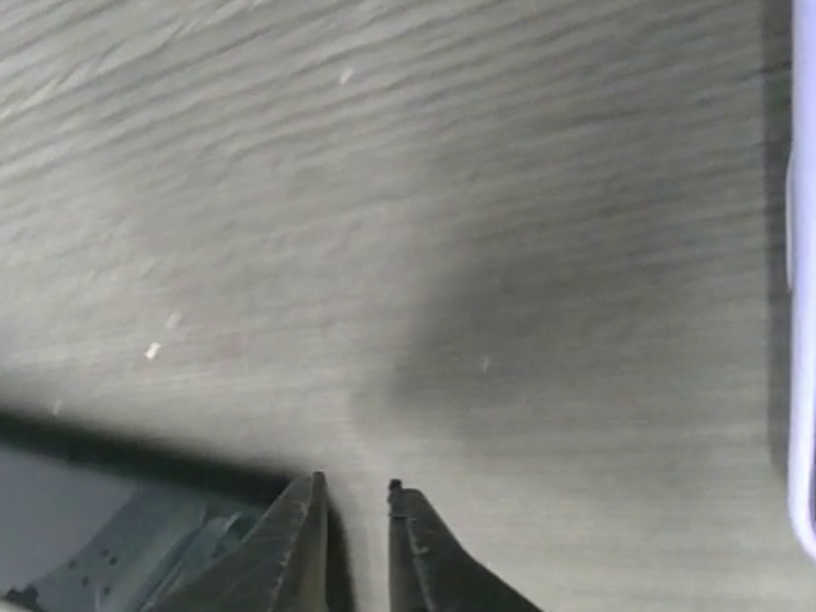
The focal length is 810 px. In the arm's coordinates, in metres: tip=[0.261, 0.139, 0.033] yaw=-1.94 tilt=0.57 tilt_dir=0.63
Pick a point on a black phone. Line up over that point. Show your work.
Black phone: at (75, 519)
Going straight down, the gripper lands at: (399, 447)
Error right in the picture ≈ -0.089 m
Error up in the picture ≈ -0.047 m
Picture right, in the arm's axes = (cos(yaw), sin(yaw)) = (cos(-1.94), sin(-1.94)) = (-0.361, -0.933)
Picture up, in the arm's axes = (-sin(yaw), cos(yaw)) = (0.933, -0.361)
Move = error right × picture right + error up × picture up = -0.089 × (-0.361, -0.933) + (-0.047) × (0.933, -0.361) = (-0.012, 0.100) m
Goal = tip + move = (0.261, 0.139) + (-0.012, 0.100) = (0.249, 0.239) m
Length of the move = √((-0.012)² + 0.100²) = 0.101 m
Already lined up (within 0.02 m)? 0.101 ≥ 0.02, so no
